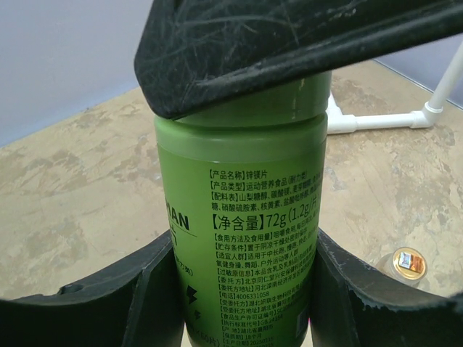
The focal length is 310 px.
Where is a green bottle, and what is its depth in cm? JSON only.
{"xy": [242, 150], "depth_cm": 7.4}
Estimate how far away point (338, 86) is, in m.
0.696
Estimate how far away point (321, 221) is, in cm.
48.9
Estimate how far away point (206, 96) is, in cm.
6.3
